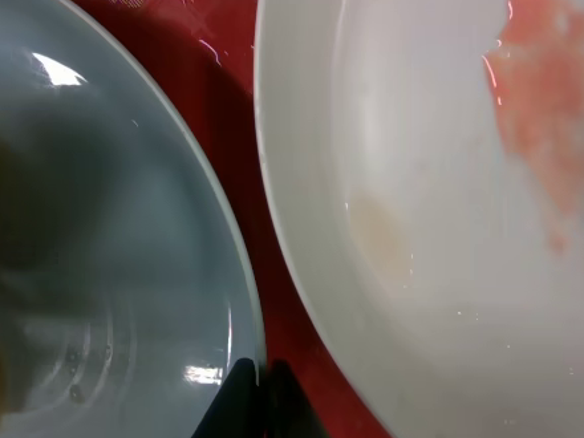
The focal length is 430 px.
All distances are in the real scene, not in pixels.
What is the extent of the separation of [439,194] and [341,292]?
0.098 ft

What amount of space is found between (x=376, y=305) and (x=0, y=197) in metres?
0.103

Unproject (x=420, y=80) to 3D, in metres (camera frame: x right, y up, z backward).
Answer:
(0.026, 0.029, -0.091)

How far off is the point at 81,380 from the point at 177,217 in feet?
0.191

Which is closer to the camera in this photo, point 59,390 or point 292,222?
point 292,222

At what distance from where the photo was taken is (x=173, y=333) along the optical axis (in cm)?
10.7

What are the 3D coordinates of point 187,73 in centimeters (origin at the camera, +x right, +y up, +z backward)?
(-2.5, 3.4, -10.0)

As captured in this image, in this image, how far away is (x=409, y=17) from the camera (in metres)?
0.088

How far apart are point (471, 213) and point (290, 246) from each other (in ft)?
0.129

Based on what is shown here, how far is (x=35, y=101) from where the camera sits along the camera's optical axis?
0.345 feet

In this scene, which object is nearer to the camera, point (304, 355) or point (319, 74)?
point (319, 74)

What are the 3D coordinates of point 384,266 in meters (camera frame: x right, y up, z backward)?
(0.020, -0.010, -0.097)

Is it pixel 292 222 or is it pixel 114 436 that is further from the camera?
pixel 114 436

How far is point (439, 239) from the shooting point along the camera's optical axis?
96 mm

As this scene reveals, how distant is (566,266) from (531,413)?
34 millimetres

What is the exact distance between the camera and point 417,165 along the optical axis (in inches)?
3.70

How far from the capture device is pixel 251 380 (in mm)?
81

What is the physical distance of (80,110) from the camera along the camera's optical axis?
0.339 ft

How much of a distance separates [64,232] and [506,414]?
0.117 meters

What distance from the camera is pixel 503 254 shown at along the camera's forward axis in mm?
95

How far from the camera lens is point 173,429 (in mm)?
115
